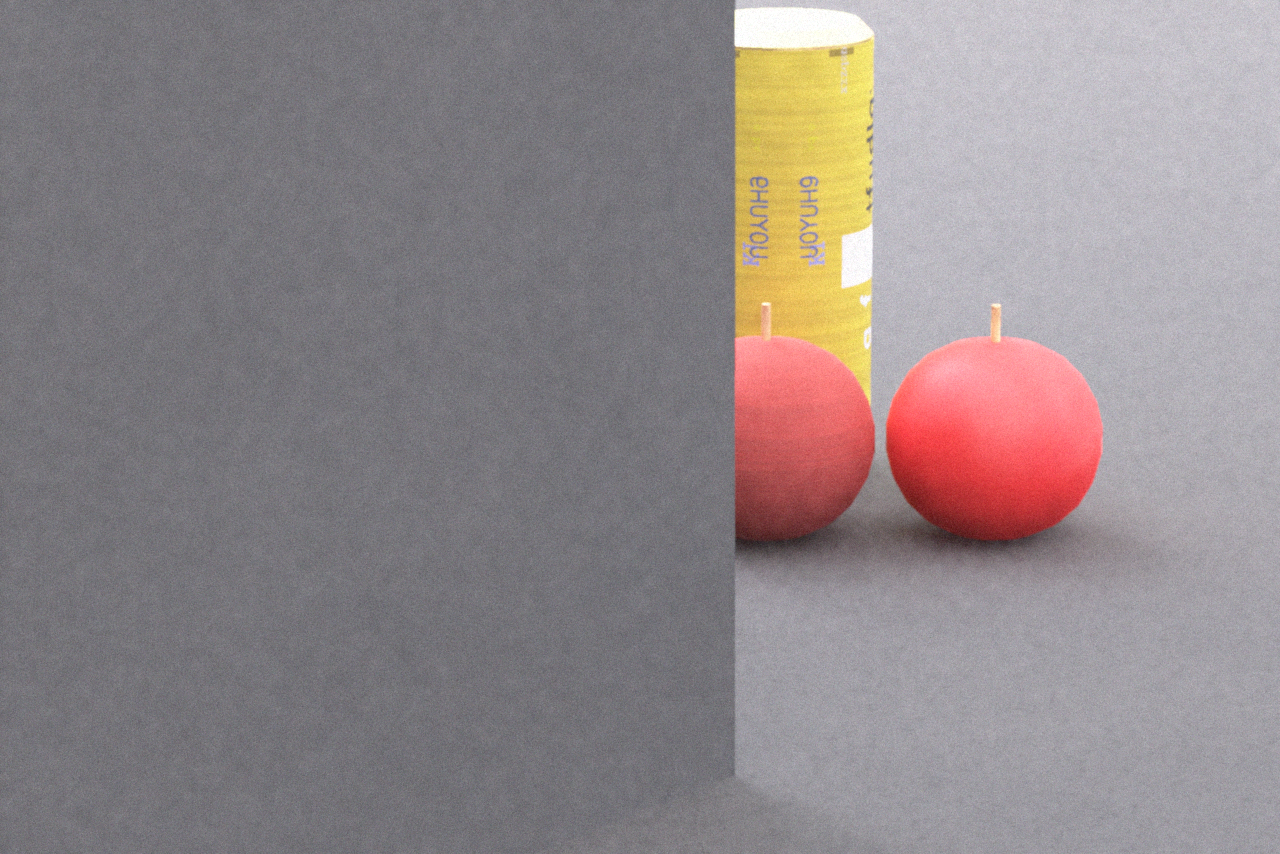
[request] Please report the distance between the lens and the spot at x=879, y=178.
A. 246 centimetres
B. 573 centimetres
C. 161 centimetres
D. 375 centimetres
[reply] C
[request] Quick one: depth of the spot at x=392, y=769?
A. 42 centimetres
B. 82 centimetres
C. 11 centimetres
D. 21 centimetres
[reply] B
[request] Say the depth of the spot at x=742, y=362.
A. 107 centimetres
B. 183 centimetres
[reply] A
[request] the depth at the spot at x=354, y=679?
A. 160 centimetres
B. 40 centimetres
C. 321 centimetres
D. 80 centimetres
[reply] D
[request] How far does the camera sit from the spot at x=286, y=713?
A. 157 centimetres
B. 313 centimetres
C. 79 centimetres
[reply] C
